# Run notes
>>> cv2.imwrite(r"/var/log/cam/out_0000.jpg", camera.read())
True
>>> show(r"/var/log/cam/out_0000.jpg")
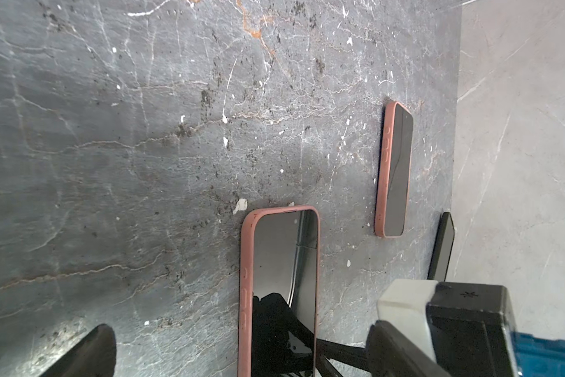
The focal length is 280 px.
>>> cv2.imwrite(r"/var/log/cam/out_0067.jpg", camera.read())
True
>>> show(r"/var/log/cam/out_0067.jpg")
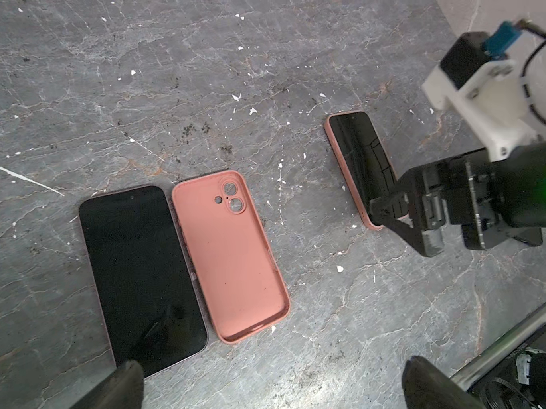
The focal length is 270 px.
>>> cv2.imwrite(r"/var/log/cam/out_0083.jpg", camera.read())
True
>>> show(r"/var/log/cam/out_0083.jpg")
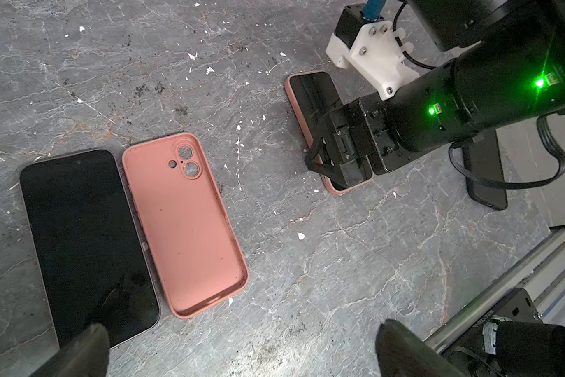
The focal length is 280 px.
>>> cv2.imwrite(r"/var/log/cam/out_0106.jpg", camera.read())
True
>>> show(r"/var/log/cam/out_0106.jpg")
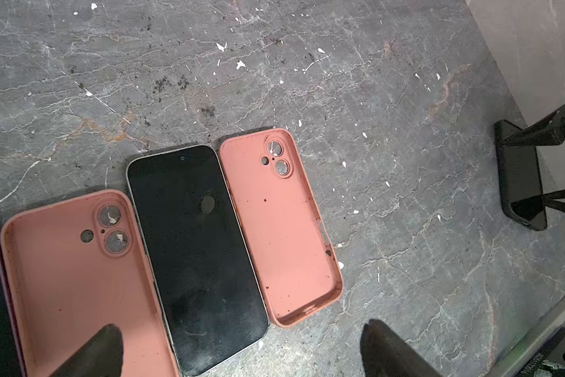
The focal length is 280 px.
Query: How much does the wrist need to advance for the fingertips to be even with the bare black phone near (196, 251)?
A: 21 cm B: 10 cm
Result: B
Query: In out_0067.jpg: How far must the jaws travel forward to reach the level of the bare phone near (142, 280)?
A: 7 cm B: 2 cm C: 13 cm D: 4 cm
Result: C
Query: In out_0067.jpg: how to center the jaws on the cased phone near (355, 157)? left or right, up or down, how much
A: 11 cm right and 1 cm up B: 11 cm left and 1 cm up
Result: A
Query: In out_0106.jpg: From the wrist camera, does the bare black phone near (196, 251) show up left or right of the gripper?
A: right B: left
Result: B
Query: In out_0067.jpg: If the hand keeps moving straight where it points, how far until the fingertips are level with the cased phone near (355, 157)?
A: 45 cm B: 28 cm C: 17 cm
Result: B
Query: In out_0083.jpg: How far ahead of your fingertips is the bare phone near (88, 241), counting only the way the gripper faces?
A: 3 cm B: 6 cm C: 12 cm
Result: C
